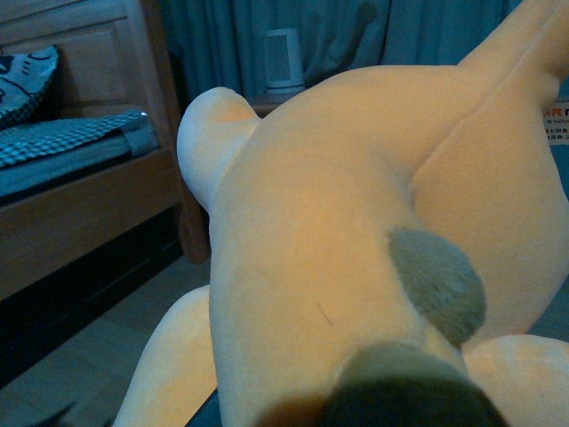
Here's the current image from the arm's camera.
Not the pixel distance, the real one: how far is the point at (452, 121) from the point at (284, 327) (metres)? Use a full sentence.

The vector from the point at (452, 121) to the point at (284, 327) has a length of 0.080 m.

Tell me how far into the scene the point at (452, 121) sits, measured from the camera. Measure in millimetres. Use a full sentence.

From where the picture was taken, the point at (452, 121) is about 106 mm away.

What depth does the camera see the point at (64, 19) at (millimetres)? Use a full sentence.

The distance between the lens and the point at (64, 19) is 1001 mm.

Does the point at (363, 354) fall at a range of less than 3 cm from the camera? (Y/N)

N

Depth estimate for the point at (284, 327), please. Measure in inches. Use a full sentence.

The point at (284, 327) lies at roughly 2.8 in from the camera.

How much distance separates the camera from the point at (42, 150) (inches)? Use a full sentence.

The point at (42, 150) has a depth from the camera of 31.8 in.

